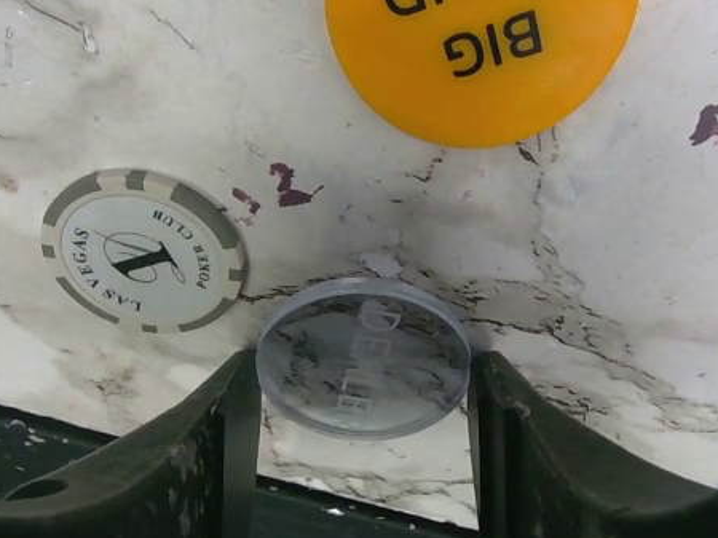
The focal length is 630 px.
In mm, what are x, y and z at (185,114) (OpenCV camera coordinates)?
(-31, -27, 114)

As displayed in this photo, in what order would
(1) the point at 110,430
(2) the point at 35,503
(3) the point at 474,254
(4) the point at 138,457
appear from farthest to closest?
1. (1) the point at 110,430
2. (3) the point at 474,254
3. (4) the point at 138,457
4. (2) the point at 35,503

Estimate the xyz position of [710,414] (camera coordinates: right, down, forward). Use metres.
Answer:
(0.094, 0.039, 0.159)

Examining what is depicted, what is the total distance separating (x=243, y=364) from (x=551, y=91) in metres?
0.083

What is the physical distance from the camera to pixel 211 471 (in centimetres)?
8.9

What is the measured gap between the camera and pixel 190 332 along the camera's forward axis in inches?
5.84

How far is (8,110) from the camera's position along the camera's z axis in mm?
116

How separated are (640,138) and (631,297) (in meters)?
0.039

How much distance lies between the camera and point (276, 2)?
10.2 centimetres

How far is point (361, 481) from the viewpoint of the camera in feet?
0.595

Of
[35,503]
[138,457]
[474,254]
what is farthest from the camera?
[474,254]

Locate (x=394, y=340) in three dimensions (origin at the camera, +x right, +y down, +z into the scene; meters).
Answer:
(0.008, 0.016, 0.143)

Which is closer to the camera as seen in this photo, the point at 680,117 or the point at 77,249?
the point at 680,117

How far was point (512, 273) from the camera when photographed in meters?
0.133

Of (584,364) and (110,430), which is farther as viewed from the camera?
(110,430)

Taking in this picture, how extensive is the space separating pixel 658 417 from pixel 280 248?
10.9cm

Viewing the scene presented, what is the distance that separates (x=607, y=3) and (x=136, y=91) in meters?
0.080

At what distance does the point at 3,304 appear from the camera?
144 millimetres

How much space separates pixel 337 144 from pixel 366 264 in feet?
0.092

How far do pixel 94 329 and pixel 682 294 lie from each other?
13.4cm

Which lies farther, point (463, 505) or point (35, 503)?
point (463, 505)

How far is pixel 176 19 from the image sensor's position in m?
0.104

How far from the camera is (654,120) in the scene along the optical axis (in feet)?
0.361
